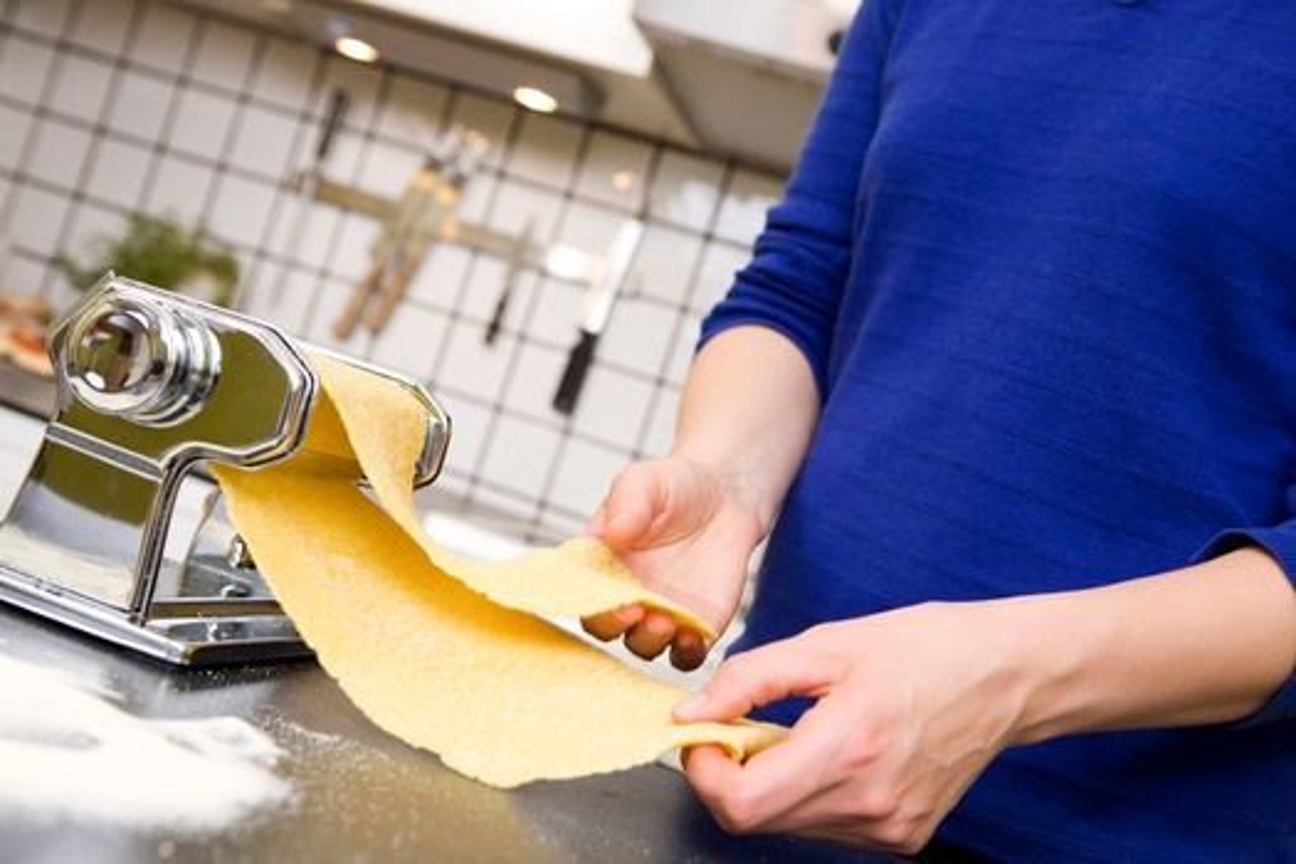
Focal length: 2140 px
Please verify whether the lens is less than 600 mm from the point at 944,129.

No.

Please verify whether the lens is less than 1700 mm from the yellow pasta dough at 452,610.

Yes.

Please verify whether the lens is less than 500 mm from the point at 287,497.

No.

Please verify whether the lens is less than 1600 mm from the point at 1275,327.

Yes.

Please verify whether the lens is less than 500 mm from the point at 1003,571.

No.

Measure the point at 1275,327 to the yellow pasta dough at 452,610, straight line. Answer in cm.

Roughly 52.4 cm.

